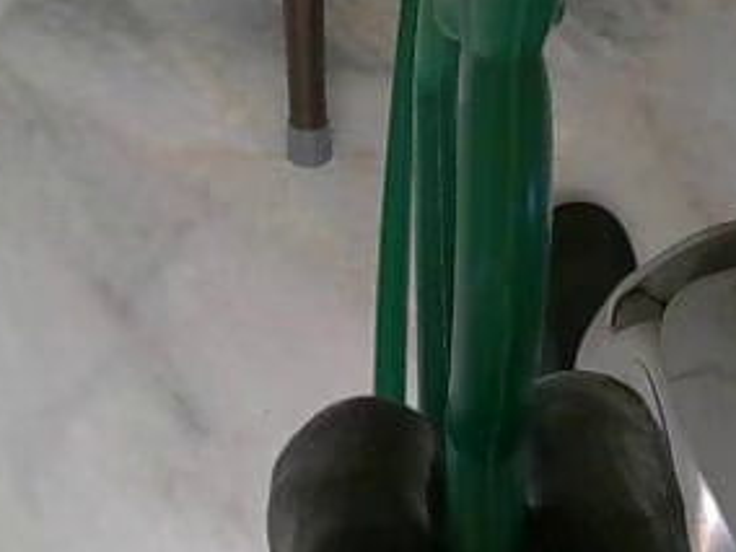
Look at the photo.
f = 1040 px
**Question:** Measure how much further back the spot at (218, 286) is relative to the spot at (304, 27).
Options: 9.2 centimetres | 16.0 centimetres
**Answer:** 9.2 centimetres

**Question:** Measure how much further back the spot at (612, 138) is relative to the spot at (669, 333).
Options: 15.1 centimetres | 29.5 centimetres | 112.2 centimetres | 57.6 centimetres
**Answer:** 29.5 centimetres

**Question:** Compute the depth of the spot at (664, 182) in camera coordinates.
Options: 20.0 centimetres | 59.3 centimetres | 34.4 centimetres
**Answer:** 59.3 centimetres

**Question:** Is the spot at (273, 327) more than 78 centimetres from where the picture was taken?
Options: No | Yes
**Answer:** No

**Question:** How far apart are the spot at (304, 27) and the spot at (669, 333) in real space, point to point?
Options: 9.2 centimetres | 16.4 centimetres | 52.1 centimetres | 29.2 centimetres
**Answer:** 29.2 centimetres

